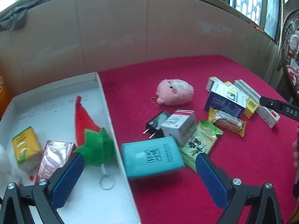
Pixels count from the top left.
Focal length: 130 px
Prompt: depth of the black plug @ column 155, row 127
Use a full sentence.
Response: From the lens, the black plug @ column 155, row 127 is about 20 centimetres away.

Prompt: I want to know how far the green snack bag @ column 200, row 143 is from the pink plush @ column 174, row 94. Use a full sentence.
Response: The distance separating the green snack bag @ column 200, row 143 and the pink plush @ column 174, row 94 is roughly 10 centimetres.

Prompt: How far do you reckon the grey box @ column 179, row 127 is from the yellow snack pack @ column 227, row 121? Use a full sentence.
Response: The yellow snack pack @ column 227, row 121 lies at a distance from the grey box @ column 179, row 127 of about 11 centimetres.

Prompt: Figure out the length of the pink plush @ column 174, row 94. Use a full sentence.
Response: The true length of the pink plush @ column 174, row 94, not its pixel size, is 8 centimetres.

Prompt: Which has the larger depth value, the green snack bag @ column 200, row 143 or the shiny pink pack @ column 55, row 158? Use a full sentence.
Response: Between the shiny pink pack @ column 55, row 158 and the green snack bag @ column 200, row 143, the one that lies farther from the camera is the green snack bag.

